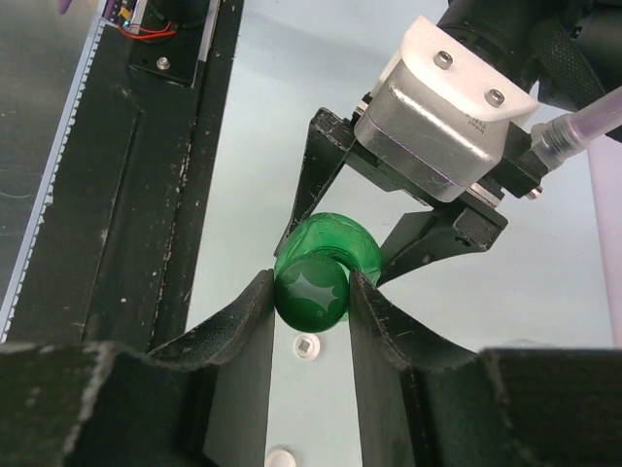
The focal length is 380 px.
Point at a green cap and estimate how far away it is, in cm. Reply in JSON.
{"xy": [312, 289], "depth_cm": 14.2}
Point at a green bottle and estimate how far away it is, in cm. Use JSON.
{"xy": [328, 245], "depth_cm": 17.7}
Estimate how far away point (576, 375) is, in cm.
3.3
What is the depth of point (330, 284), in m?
0.14
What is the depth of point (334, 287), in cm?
14.3
